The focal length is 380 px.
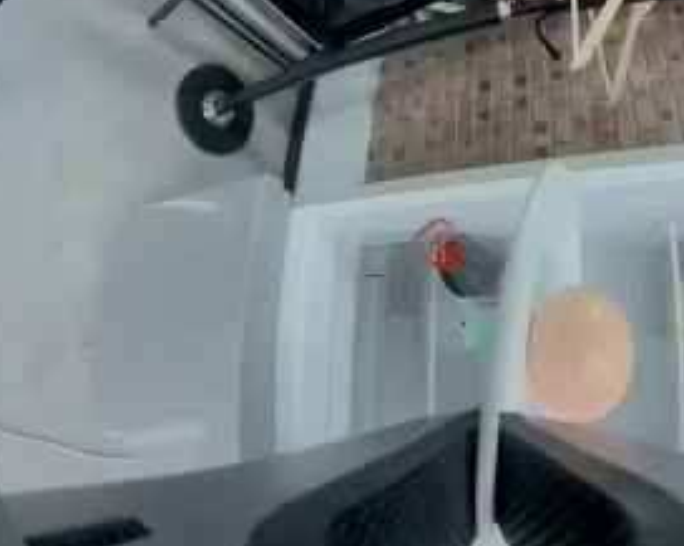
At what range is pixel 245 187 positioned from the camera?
0.571 m

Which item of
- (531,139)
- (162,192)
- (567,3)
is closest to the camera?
(567,3)

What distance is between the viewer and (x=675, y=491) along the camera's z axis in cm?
4.8

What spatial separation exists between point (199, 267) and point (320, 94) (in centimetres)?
97.0

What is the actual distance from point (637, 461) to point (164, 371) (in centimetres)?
63.0

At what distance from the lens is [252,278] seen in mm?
546

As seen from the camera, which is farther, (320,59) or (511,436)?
(320,59)

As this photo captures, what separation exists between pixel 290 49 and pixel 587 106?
92.2 cm

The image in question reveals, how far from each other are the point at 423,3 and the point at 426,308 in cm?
86.9

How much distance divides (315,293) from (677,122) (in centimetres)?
92.2

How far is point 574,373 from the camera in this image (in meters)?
0.108

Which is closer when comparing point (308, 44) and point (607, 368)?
point (607, 368)

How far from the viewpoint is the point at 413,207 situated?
493 millimetres

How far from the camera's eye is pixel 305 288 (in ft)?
1.951

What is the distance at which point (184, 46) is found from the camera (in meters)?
1.025

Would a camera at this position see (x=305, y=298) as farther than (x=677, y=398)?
Yes

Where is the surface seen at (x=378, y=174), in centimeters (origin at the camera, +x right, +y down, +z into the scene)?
(9.9, -29.2, 113.5)

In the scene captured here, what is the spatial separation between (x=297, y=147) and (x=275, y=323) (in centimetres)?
88.0

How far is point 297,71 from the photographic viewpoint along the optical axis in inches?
36.48

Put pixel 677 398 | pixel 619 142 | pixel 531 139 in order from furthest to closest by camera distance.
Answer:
pixel 531 139, pixel 619 142, pixel 677 398

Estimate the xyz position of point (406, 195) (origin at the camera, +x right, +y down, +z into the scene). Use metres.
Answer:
(0.079, -0.100, 0.485)

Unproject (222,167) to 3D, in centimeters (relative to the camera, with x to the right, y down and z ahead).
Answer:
(-36.1, -29.9, 116.3)

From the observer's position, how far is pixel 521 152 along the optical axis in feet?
2.890
